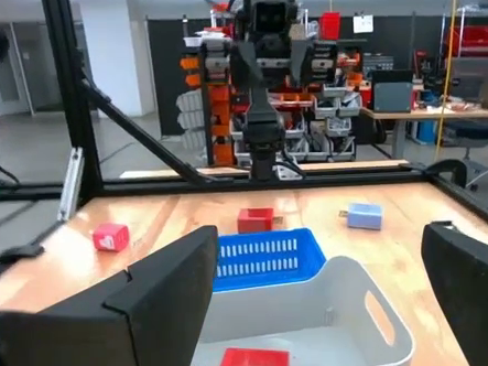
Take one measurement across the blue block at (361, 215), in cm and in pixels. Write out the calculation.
Physical size: about 5.3 cm
Edge pixels: (347, 215), (381, 217)
Apparent size = sqrt((381 - 347)^2 + (217 - 215)^2) = 34 px
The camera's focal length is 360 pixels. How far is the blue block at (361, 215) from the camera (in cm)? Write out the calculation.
Depth = focal length * physical size / apparent size = 360 * 5.3 / 34 = 56.1 cm
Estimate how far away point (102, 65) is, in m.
4.830
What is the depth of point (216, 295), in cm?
32.9
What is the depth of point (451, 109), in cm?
236.8
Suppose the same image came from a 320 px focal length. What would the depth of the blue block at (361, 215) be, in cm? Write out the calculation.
Depth = focal length * physical size / apparent size = 320 * 5.3 / 34 = 49.9 cm
